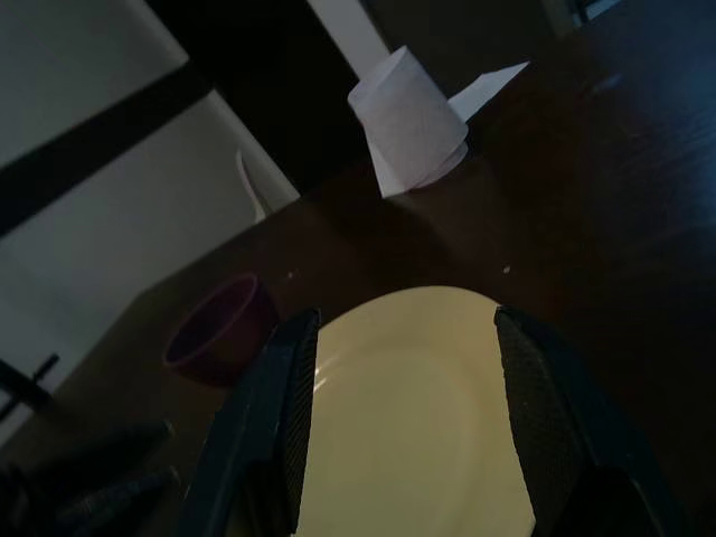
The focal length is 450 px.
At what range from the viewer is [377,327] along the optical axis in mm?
293

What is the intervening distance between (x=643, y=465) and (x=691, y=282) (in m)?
0.17

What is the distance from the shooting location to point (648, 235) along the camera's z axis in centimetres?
23.3

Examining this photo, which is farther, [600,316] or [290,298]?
[290,298]

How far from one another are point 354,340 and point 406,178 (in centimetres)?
20.8

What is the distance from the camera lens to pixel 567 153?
0.34 m

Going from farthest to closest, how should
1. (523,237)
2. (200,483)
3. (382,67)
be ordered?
1. (382,67)
2. (523,237)
3. (200,483)

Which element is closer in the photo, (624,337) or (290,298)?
(624,337)

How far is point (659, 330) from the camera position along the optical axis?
190 mm

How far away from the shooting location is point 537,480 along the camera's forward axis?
0.08m

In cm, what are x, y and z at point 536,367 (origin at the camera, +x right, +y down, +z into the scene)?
(3.3, 2.0, 8.3)

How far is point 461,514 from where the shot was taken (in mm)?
173

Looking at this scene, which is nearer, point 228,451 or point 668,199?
point 228,451

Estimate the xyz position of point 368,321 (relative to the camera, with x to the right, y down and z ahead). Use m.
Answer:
(0.010, 0.040, 0.301)

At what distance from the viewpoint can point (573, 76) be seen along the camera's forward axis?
0.44 metres

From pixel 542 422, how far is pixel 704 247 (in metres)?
0.18

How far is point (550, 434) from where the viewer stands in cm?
7.9

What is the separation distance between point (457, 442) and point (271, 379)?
0.15m

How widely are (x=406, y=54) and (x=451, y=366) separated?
0.963 ft

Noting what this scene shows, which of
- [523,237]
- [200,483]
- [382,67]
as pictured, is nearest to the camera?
[200,483]

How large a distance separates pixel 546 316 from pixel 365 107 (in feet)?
0.85

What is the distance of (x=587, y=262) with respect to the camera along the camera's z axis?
0.805ft

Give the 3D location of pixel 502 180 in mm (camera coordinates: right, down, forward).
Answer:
(122, -66, 374)
